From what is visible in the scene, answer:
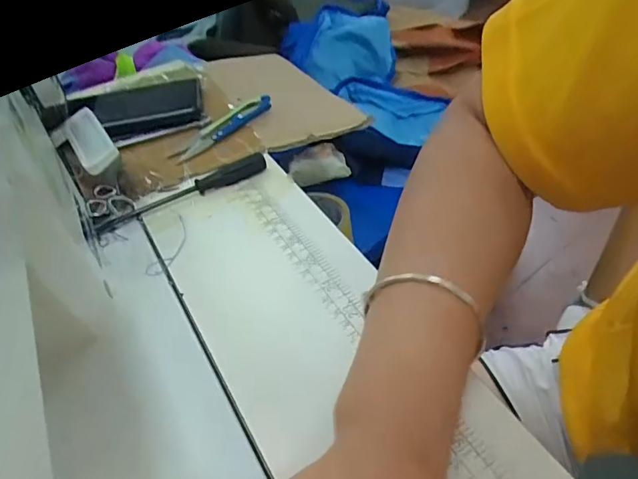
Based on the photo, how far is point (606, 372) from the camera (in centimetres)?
36.5

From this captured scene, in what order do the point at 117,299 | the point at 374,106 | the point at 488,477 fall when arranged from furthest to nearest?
the point at 374,106
the point at 117,299
the point at 488,477

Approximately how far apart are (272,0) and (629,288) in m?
0.769

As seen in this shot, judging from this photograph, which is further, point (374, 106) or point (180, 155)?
point (374, 106)

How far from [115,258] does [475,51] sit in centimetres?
81.4

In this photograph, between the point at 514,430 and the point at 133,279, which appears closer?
the point at 514,430

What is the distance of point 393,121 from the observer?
83.1 cm

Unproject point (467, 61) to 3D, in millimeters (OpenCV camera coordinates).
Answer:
(275, -329, 922)

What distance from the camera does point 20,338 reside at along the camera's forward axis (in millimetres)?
305

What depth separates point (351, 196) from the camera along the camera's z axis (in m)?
0.769

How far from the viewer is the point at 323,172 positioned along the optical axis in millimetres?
726

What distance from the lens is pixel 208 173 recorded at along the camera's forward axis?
1.370ft

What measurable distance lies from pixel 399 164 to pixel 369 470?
615 mm

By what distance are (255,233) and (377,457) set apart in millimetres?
218

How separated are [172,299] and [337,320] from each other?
0.373ft

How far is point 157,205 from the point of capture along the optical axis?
0.399 meters

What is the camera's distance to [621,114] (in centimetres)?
21.5

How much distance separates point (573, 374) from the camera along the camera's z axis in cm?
40.1

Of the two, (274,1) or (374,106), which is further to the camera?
(274,1)

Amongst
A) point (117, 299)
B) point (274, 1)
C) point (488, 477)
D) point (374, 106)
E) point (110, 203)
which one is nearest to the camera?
point (488, 477)

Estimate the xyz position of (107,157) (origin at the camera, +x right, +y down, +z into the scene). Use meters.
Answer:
(-0.143, -0.055, 0.336)

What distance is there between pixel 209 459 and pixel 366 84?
653 mm

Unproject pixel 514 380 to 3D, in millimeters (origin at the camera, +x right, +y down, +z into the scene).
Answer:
(176, 127, 448)
